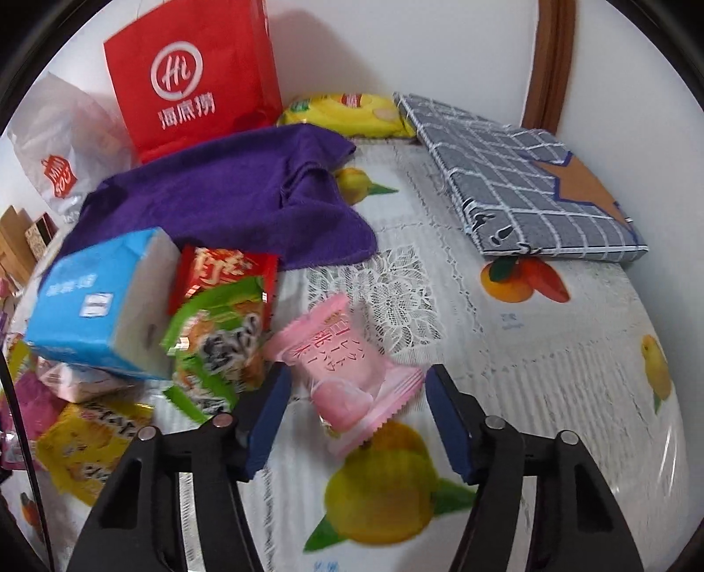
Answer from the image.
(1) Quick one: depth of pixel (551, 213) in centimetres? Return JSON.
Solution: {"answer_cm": 18.7}
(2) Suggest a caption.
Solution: Gripper reaching for a pink packet
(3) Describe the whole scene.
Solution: A table with a fruit-patterned cloth holds colourful wrapped packets, a blue and white pack and a folded purple cloth. A red bag with white lettering stands at the back left, and a grey checked fabric item lies at the back right. Two dark gripper fingers reach in from the bottom on either side of a pink packet.
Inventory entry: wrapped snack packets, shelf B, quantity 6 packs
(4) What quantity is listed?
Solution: 6 packs
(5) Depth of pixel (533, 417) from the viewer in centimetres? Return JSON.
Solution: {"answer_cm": 11.8}
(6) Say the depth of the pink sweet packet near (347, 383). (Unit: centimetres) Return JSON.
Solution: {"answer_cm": 11.5}
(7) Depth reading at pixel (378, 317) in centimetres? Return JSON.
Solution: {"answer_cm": 15.9}
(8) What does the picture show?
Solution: A black two-fingered gripper is poised around a small pink packet on a fruit-patterned tablecloth, with other packets and household items nearby.
